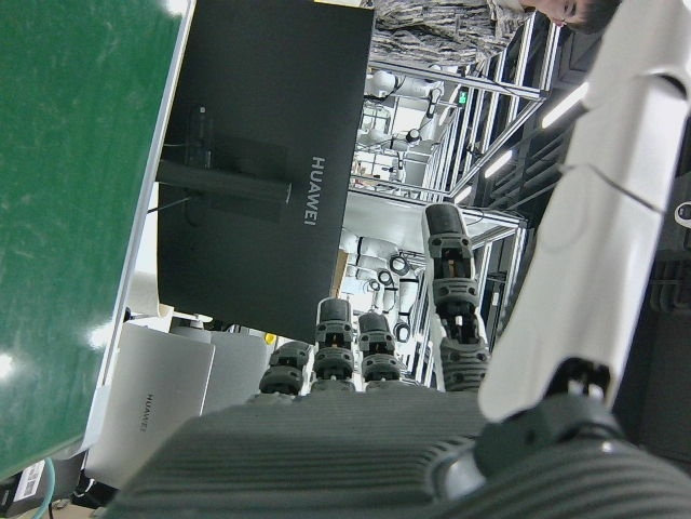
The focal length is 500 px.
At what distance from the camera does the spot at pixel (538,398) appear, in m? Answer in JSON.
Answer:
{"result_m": 0.086}
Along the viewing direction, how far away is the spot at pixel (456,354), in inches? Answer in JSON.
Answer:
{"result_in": 7.4}
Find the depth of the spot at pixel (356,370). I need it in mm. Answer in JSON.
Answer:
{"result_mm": 255}
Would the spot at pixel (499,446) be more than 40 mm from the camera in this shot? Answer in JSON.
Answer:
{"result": true}
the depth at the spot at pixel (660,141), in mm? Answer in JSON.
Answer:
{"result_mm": 85}
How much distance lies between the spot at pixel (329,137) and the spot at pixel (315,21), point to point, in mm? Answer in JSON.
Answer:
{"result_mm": 162}
